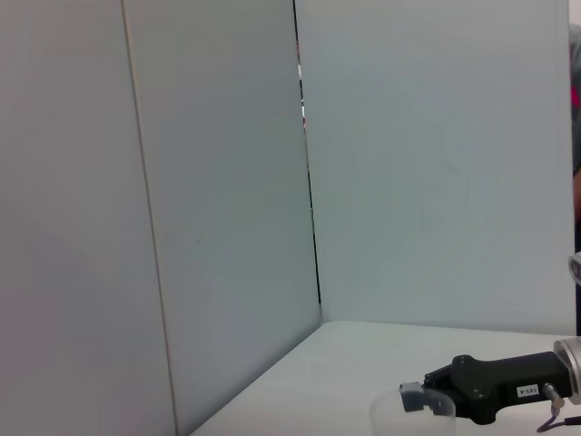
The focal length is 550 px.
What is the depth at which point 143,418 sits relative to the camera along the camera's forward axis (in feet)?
1.921

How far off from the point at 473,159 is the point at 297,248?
30.4cm

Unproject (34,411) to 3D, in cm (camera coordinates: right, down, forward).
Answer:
(-21.2, 16.2, 47.3)

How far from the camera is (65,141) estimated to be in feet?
1.642

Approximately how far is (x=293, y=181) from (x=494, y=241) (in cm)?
32.0

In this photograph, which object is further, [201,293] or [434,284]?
[434,284]

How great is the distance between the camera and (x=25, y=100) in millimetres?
466

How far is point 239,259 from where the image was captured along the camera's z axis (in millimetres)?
748

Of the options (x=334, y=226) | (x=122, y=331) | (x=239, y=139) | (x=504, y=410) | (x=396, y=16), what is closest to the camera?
(x=122, y=331)

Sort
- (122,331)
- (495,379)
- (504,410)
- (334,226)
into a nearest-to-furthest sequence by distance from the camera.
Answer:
(495,379)
(122,331)
(504,410)
(334,226)

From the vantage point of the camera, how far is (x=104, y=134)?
1.775 ft

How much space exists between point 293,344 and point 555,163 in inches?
18.51

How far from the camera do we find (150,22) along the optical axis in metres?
0.599

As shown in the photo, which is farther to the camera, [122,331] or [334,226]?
[334,226]

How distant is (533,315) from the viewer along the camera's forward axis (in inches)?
32.78

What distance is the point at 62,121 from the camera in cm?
49.8

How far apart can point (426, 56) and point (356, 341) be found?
447mm

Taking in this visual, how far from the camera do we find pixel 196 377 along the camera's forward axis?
664 mm

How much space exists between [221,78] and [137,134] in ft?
0.587

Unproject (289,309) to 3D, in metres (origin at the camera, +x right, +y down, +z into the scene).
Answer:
(0.008, 0.141, 0.875)

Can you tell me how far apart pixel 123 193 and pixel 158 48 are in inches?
6.71

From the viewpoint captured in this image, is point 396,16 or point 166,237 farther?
point 396,16

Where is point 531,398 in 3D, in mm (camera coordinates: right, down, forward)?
(206, 149, 466)
